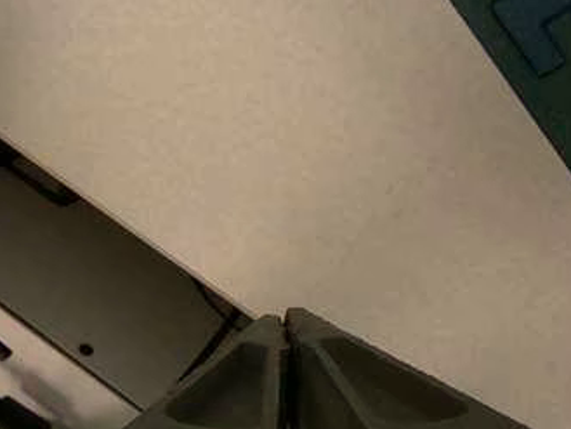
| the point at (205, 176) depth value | 10.8 in |
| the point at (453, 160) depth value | 9.5 in |
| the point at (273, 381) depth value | 4.1 in |
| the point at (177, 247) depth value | 11.5 in |
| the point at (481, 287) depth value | 9.9 in |
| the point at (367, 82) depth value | 9.5 in |
